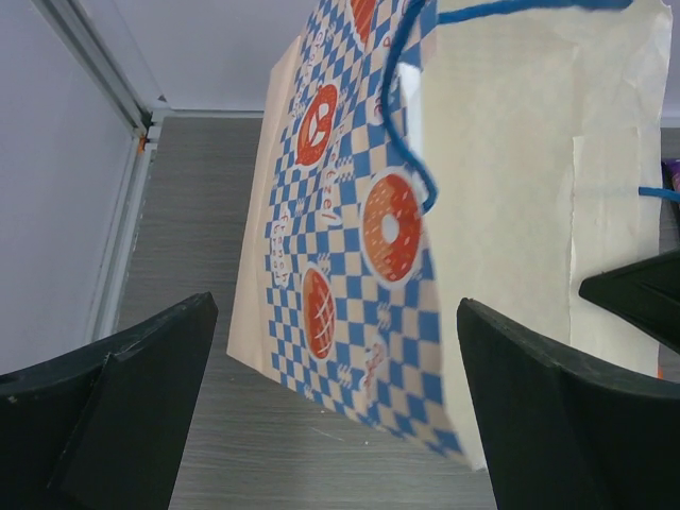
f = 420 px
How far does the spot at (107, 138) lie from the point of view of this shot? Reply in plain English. The distance between the lens and the spot at (107, 138) is 56.3 centimeters.
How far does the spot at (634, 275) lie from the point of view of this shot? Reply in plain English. The distance between the lens and the spot at (634, 275) is 24.0 centimeters.
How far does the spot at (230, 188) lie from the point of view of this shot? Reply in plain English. The distance between the lens and the spot at (230, 188) is 54.6 centimeters.
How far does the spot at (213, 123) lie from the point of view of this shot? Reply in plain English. The distance between the lens and the spot at (213, 123) is 58.5 centimeters.
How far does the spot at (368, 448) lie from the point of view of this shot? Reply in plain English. The distance between the lens and the spot at (368, 448) is 43.2 centimeters.
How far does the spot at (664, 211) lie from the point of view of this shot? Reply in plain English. The distance between the lens and the spot at (664, 211) is 53.0 centimeters.
